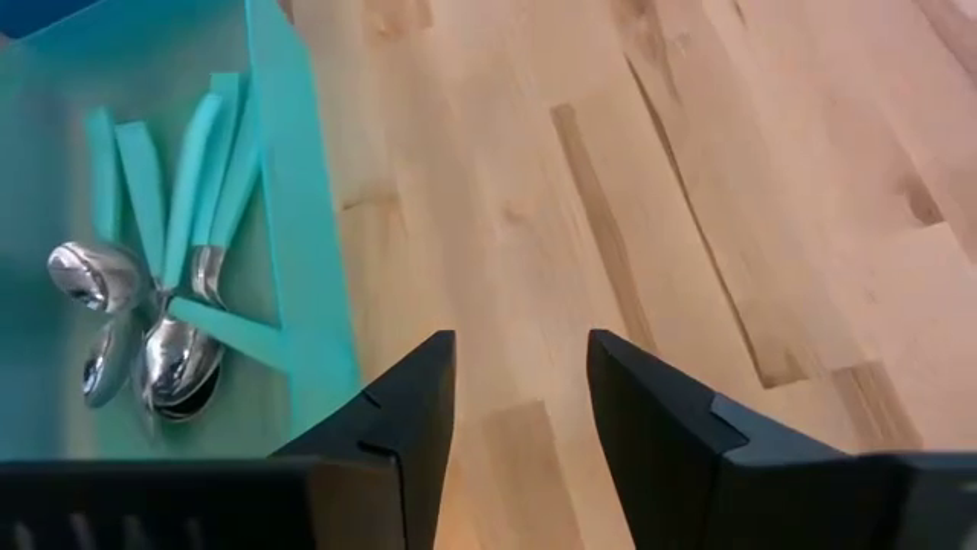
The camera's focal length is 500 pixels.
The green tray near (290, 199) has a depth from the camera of 0.221 m.
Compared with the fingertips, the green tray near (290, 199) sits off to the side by 0.098 m left.
